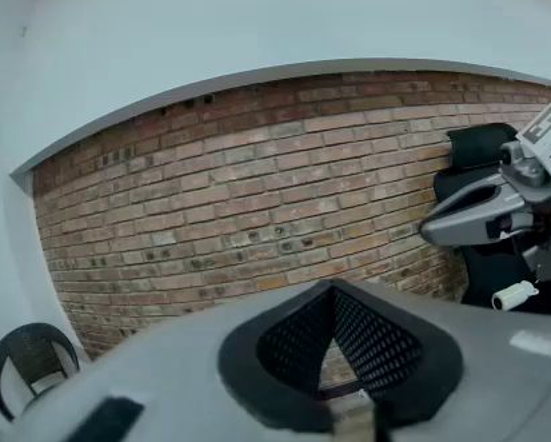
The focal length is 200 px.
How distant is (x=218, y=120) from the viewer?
684mm

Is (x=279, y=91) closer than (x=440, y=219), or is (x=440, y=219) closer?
(x=440, y=219)

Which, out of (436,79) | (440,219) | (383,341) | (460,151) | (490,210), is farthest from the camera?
(436,79)

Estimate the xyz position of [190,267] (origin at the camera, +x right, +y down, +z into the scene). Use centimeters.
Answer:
(-33.2, 18.4, 79.3)

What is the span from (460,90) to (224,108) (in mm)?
1052

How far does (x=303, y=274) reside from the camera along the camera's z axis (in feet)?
2.480

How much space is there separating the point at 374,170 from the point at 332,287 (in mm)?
686

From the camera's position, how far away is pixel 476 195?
146 millimetres

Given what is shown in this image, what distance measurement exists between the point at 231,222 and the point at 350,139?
1.729 feet

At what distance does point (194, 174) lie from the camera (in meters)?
0.728

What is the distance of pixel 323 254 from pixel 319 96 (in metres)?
0.588

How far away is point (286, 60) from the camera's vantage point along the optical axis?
1.597ft

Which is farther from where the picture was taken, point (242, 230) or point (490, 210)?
point (242, 230)

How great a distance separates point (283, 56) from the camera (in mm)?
485

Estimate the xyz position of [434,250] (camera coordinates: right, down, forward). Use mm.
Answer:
(662, 153, 694)

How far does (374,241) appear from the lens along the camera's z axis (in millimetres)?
709

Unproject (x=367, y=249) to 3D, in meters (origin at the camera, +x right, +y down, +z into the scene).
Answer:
(0.345, 0.117, 0.717)

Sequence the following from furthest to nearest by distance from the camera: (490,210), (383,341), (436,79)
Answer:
(436,79), (490,210), (383,341)

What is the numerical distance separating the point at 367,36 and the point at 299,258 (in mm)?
819

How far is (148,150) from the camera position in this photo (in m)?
0.730

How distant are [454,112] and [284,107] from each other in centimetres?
75.3

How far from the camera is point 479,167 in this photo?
48.1cm

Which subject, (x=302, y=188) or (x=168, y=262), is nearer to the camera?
(x=302, y=188)
